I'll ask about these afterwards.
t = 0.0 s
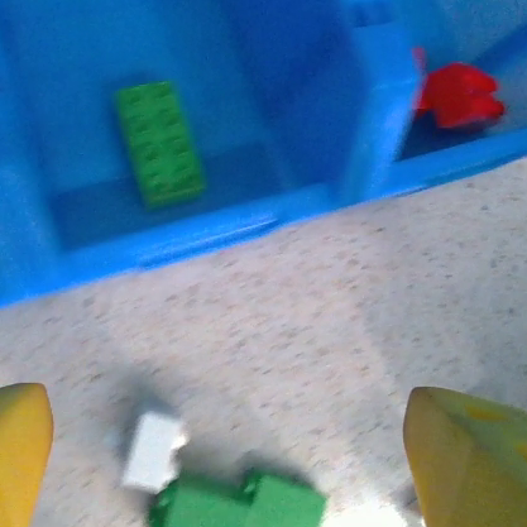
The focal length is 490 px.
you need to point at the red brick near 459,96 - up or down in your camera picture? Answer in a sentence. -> Per the wrist feed, pointing the jaws at the red brick near 459,96 needs a move up.
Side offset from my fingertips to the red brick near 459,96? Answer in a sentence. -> Lining my fingers up with the red brick near 459,96 takes a sideways move of 12.8cm right.
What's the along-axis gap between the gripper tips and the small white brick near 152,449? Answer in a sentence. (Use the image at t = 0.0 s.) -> The small white brick near 152,449 lies ahead of the gripper tips, along the gripper axis, by 8.6cm.
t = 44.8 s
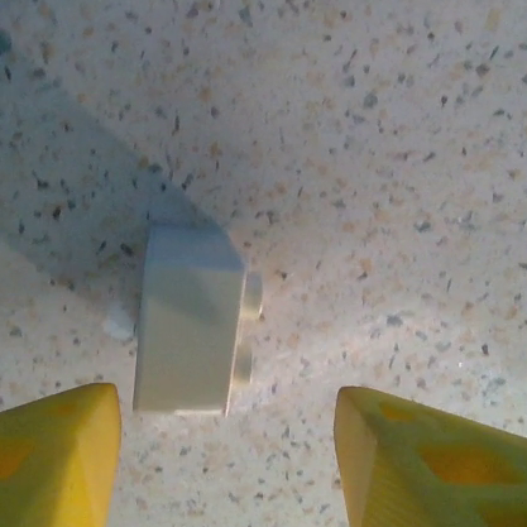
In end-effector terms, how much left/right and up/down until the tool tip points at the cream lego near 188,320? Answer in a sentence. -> Depth aside, aligning with the cream lego near 188,320 needs a move of 0.7cm left and 1.6cm up.
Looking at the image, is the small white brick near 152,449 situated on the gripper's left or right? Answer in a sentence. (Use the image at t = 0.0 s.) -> Compared with the jaws, the small white brick near 152,449 is off to the left.
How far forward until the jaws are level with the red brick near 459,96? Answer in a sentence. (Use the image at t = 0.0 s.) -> Looking down the gripper's axis, the fingertips are behind the red brick near 459,96 by 21.2cm.
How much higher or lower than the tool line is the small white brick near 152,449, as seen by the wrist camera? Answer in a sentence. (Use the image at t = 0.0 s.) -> To line the gripper up with the small white brick near 152,449 in its own frame, it must move 11.8cm down.
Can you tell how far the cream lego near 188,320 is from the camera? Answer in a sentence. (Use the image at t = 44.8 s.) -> The distance between the lens and the cream lego near 188,320 is 9.3cm.
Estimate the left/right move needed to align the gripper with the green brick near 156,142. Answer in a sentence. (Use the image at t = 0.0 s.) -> Lining my fingers up with the green brick near 156,142 takes a sideways move of 3.8cm left.
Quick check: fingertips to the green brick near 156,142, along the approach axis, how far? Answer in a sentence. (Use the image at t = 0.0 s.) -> Measured along the approach axis, the fingertips are short of the green brick near 156,142 by 18.3cm.
